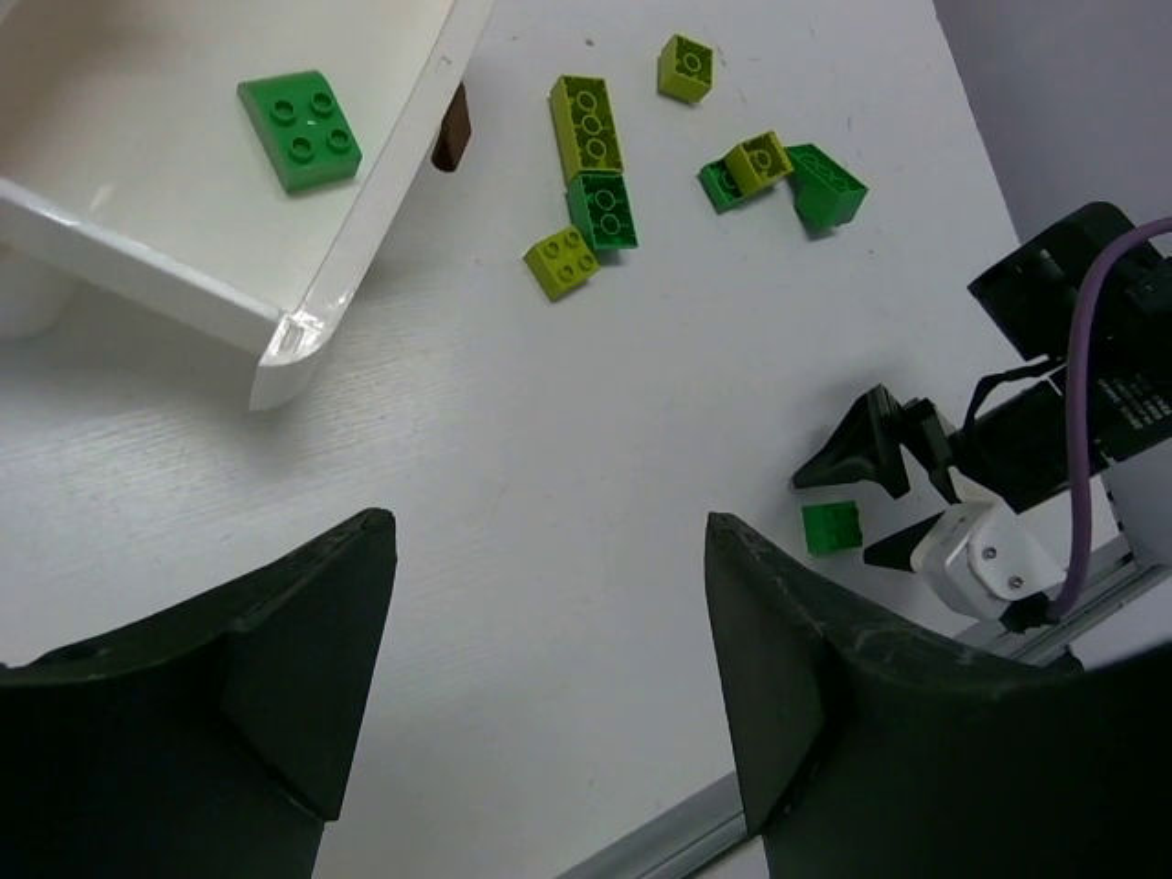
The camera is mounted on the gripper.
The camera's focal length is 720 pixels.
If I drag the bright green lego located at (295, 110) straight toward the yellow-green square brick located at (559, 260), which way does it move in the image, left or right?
right
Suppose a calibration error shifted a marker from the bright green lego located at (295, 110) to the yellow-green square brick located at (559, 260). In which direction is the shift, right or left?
right
